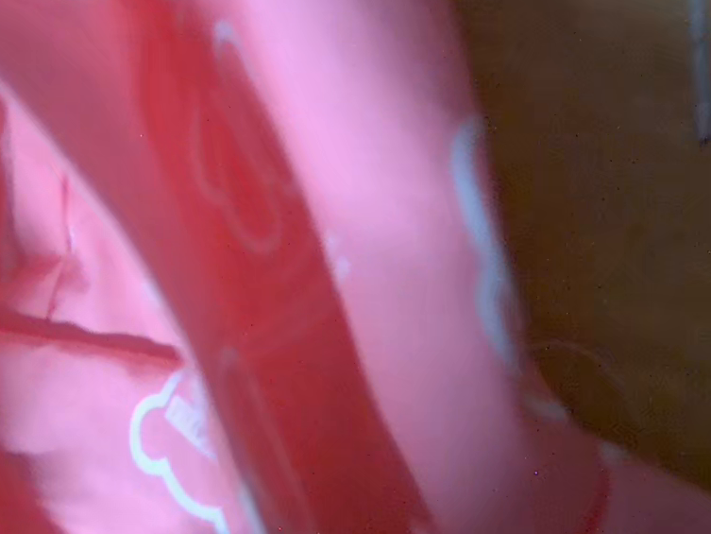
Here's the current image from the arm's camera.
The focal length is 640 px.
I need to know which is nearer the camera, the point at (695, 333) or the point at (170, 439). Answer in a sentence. Comparing the point at (695, 333) with the point at (170, 439), the nearer to the camera is the point at (695, 333).
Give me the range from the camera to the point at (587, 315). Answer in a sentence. The photo places the point at (587, 315) at a depth of 9.3 centimeters.
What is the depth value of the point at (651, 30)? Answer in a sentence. The range from the camera to the point at (651, 30) is 9.4 centimeters.
